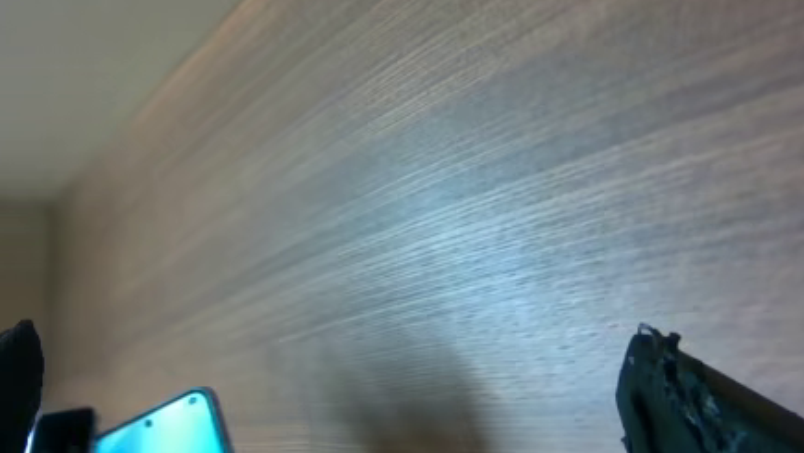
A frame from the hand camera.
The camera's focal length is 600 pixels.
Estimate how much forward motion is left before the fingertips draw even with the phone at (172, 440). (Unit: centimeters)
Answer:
Close to 11.3 cm.
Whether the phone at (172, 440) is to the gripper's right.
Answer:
Nope
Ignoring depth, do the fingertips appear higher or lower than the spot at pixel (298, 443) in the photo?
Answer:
In the photo, the fingertips appear higher than the spot at pixel (298, 443).
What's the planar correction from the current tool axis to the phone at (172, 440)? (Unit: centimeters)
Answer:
Move 7.1 cm left and 15.9 cm down.
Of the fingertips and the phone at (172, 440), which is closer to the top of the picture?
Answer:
The fingertips are closer to the top edge than the phone at (172, 440).
